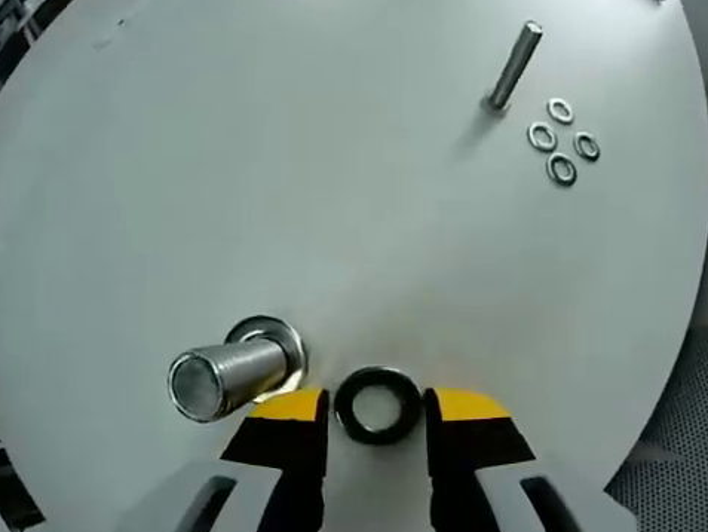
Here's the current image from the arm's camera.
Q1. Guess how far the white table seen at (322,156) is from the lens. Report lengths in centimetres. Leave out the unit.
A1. 14.7

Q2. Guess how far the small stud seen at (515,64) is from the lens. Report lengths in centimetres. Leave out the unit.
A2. 10.7

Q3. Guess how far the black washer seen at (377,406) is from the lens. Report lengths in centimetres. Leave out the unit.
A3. 12.7

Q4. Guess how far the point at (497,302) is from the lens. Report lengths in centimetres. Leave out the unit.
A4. 13.0

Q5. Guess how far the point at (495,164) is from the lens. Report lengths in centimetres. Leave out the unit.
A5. 14.0

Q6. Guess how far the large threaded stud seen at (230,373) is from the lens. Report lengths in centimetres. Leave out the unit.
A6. 7.3

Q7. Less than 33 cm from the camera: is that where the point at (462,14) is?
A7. yes

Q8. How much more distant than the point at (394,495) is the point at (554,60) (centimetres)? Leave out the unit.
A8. 3.2

